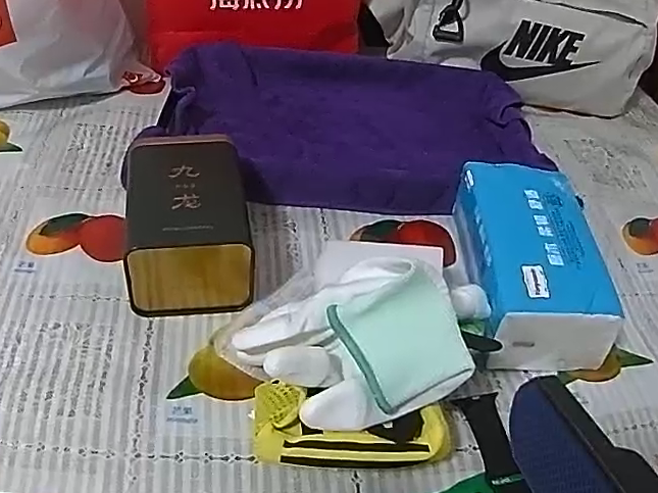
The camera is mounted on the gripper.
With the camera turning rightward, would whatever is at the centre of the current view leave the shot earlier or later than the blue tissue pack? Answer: earlier
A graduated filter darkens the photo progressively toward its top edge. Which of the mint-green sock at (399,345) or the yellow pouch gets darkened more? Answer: the mint-green sock
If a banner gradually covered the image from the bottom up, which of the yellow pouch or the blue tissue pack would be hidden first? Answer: the yellow pouch
